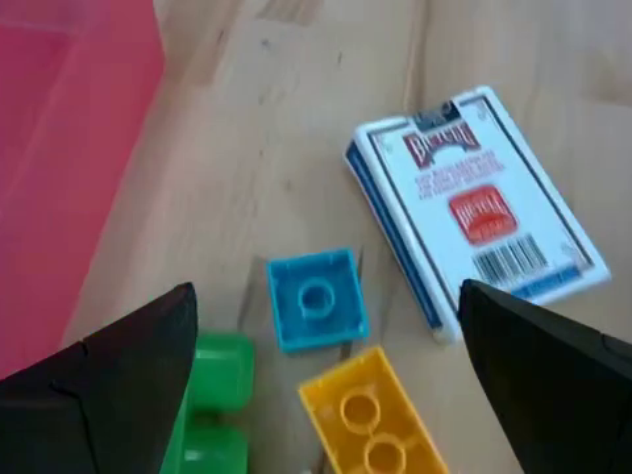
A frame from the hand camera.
What's the straight-line gap from fingertip to the boxed blue card deck?
[A] 12.5 cm
[B] 8.5 cm
[B] 8.5 cm
What's the straight-line gap from fingertip to the teal block seen at [316, 302]?
[A] 4.4 cm
[B] 7.5 cm
[A] 4.4 cm
What's the straight-line gap from fingertip to the yellow block seen at [369, 415]?
[A] 7.5 cm
[B] 5.1 cm
[B] 5.1 cm
